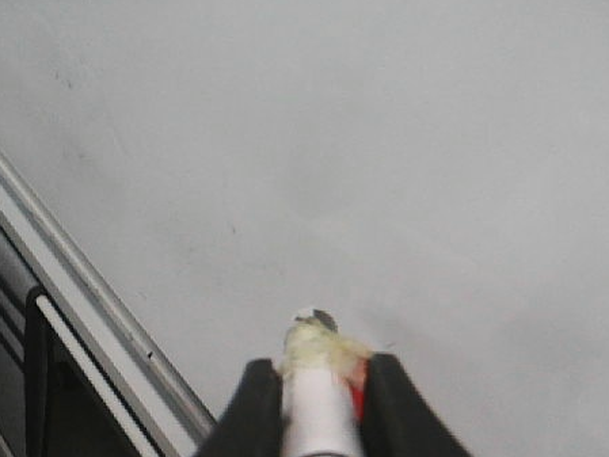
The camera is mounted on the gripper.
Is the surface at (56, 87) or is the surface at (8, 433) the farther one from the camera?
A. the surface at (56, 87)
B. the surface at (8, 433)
B. the surface at (8, 433)
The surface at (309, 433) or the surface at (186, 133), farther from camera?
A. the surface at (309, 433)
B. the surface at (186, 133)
B. the surface at (186, 133)
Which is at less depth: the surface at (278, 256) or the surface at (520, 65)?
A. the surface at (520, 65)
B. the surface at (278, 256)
A. the surface at (520, 65)
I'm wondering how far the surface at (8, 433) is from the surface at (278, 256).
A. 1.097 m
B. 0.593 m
B. 0.593 m
